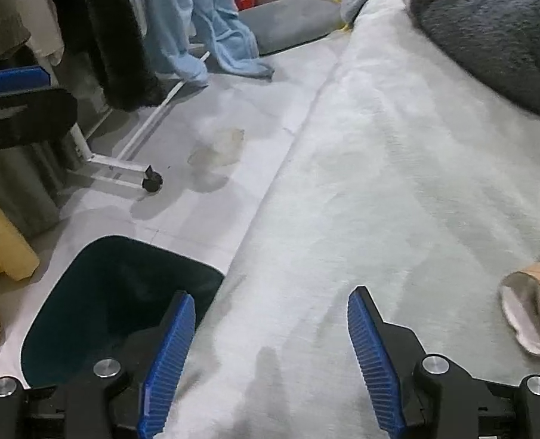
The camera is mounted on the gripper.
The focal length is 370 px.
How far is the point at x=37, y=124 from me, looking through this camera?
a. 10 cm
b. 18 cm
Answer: a
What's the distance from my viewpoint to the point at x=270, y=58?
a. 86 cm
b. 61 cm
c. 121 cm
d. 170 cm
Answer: c
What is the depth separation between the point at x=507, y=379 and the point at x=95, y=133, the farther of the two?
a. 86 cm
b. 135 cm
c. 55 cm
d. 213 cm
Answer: a
